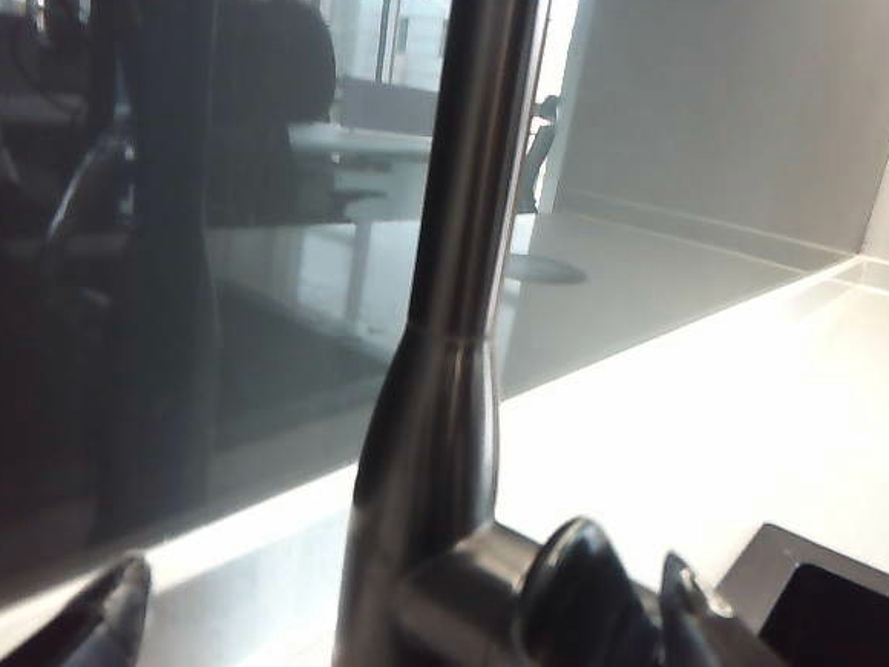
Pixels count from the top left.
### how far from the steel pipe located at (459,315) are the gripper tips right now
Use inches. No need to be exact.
3 inches

